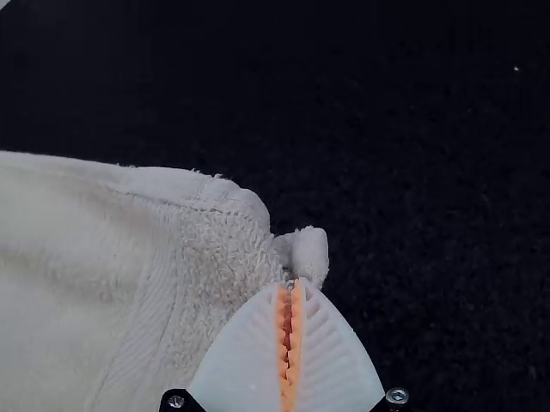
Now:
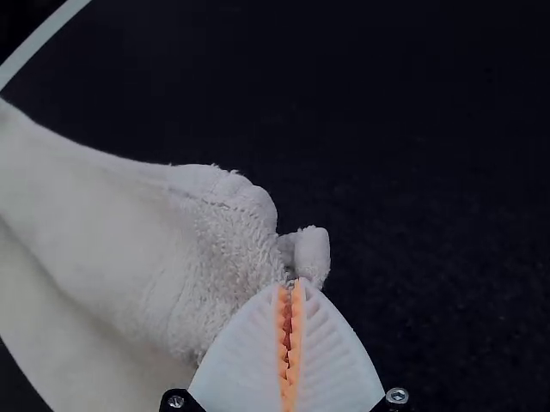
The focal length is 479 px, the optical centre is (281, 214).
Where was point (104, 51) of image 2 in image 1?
out of view
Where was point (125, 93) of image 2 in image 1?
out of view
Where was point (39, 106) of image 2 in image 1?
out of view
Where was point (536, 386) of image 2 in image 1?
out of view
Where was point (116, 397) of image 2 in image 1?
out of view
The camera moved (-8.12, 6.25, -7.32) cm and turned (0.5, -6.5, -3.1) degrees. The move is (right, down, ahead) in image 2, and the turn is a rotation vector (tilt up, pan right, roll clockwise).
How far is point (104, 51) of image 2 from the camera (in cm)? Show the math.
Match in image 1: out of view, so can't triangulate
Estimated depth ≈ 49.8 cm
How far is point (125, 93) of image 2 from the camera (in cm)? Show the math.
Match in image 1: out of view, so can't triangulate
Estimated depth ≈ 41.2 cm
